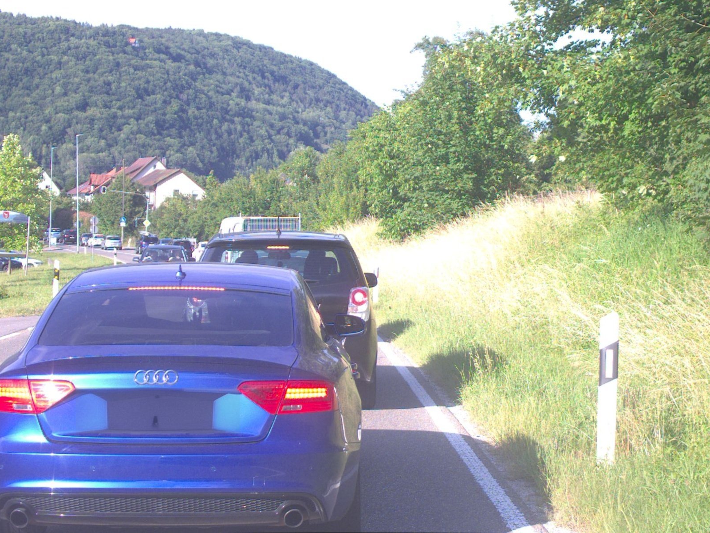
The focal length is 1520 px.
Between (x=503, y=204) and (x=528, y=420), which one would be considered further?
(x=503, y=204)

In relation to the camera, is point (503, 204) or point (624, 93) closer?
point (624, 93)

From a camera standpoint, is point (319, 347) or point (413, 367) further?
point (413, 367)

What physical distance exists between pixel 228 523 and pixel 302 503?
1.08 ft

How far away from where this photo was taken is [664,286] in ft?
71.1

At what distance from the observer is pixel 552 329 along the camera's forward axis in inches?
838

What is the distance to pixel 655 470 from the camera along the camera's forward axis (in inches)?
361

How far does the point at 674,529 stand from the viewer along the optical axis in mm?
7312

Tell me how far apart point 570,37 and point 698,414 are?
17.4m

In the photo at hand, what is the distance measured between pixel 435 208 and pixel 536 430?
157 ft

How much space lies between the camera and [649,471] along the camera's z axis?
29.0 feet

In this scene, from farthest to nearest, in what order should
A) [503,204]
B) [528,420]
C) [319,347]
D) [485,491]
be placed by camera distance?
1. [503,204]
2. [528,420]
3. [485,491]
4. [319,347]

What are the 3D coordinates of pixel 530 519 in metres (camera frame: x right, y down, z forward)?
(0.97, 1.40, 8.48)

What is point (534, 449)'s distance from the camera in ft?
34.4

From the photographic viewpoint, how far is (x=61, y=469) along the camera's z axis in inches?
256

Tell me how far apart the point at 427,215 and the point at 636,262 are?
3349 cm

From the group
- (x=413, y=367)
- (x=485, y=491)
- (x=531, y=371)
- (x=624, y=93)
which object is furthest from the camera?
(x=624, y=93)

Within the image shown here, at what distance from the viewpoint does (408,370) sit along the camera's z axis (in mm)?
18190

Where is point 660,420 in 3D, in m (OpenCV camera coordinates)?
(2.10, 1.05, 10.47)

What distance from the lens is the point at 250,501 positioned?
6448mm

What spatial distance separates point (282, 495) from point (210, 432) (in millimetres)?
529

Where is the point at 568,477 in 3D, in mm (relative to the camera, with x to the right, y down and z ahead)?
(1319, 1294, 9389)

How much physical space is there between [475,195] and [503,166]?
153 cm
